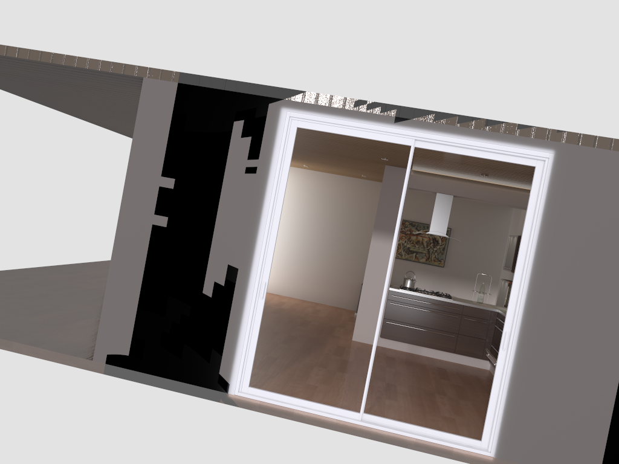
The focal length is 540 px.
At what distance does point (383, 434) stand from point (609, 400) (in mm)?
1871

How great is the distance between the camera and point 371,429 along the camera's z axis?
15.3 feet

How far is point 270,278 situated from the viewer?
37.2 ft

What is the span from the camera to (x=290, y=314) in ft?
30.5

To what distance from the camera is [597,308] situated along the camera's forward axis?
4.40 metres

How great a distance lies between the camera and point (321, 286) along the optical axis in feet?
36.6

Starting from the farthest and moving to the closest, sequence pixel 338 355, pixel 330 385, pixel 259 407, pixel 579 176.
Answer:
pixel 338 355 > pixel 330 385 > pixel 259 407 > pixel 579 176

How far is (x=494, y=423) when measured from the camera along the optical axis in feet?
14.9

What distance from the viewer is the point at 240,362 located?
191 inches

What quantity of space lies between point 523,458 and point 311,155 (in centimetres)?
548

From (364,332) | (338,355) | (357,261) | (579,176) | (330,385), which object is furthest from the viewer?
(357,261)

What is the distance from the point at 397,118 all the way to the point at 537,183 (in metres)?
1.30

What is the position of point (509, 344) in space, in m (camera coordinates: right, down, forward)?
(1.69, 0.95, 4.52)

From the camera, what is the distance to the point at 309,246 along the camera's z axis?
36.8 feet

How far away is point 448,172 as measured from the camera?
7.58m

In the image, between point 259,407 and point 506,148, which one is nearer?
point 506,148

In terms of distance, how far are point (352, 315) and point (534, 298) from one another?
20.3 ft

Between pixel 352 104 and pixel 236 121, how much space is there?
1056mm

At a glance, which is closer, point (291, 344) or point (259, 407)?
point (259, 407)

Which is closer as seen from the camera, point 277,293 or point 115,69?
point 115,69

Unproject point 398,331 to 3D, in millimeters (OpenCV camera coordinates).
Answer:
(1315, 1485, 7960)

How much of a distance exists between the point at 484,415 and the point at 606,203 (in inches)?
101

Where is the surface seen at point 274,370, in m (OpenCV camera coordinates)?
(-0.38, 1.51, 5.85)
